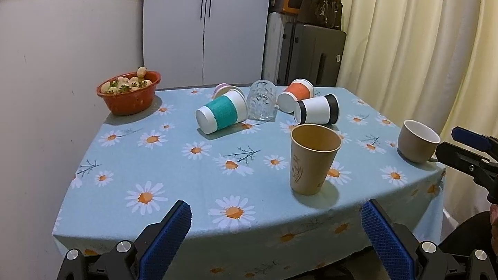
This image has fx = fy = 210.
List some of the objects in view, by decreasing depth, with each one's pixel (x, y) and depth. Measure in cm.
dark gray suitcase: [313, 53], 130.0 cm
orange and white cup: [300, 89], 53.4 cm
clear glass cup: [261, 99], 46.7 cm
black and white cup: [321, 110], 46.7 cm
red plastic bowl: [129, 103], 40.8 cm
teal and white cup: [229, 108], 40.7 cm
white ceramic mug: [417, 142], 38.1 cm
brown paper cup: [315, 147], 31.6 cm

